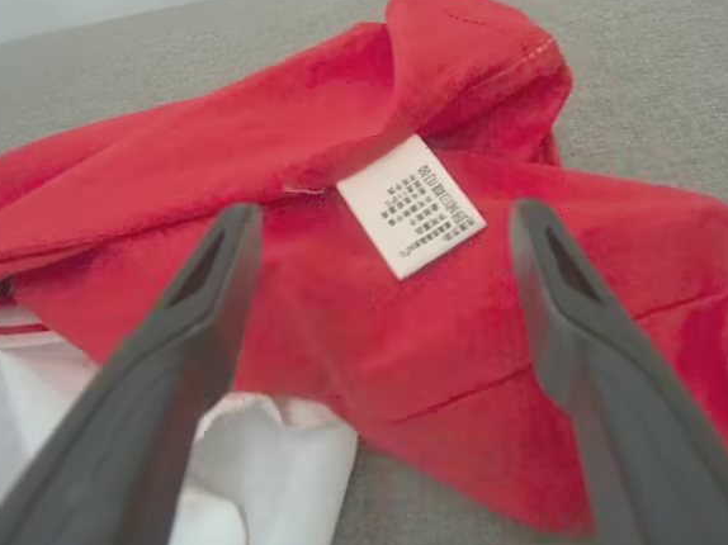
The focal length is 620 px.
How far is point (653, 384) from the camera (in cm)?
7.4
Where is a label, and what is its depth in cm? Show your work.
Position in the image: (410, 205)
Endpoints: (368, 234), (451, 178)
Size in the image = sqrt((451 - 368)**2 + (234 - 178)**2) = 100 px
Actual size ~ 2.7 cm
Distance from the camera = focal length * actual size / size in the image = 620 * 2.7 / 100 = 16.7 cm
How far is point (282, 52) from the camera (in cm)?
32.3
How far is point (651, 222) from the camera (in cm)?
14.9
